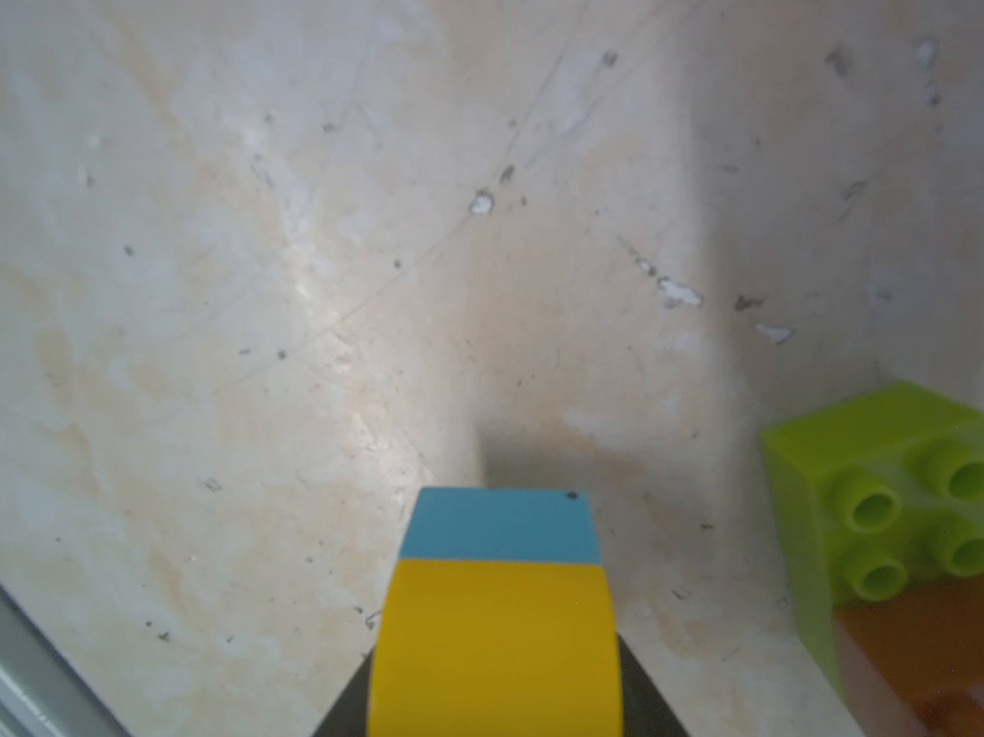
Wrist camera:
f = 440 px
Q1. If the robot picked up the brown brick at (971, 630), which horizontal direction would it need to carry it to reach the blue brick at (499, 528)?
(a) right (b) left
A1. (b) left

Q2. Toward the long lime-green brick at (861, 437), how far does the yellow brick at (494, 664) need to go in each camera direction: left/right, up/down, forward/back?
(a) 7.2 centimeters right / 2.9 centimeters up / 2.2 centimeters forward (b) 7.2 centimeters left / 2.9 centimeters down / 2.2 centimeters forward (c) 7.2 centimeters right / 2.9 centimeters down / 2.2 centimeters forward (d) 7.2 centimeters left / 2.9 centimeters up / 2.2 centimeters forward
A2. (a) 7.2 centimeters right / 2.9 centimeters up / 2.2 centimeters forward

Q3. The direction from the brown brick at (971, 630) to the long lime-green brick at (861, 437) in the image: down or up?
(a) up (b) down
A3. (a) up

